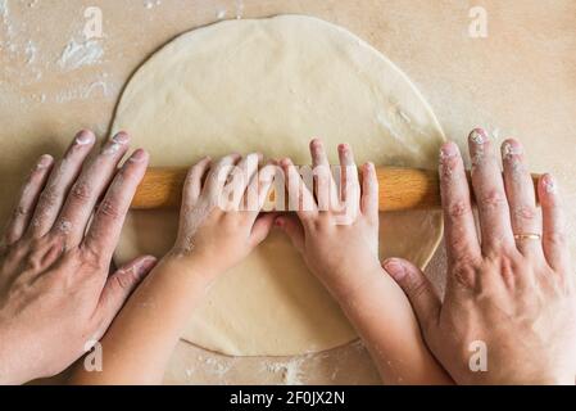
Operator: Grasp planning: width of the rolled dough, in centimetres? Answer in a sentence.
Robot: The width of the rolled dough is 27.8 centimetres.
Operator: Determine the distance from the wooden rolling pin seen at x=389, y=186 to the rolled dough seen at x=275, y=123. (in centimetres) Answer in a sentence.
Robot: From the wooden rolling pin seen at x=389, y=186 to the rolled dough seen at x=275, y=123 it is 11.5 centimetres.
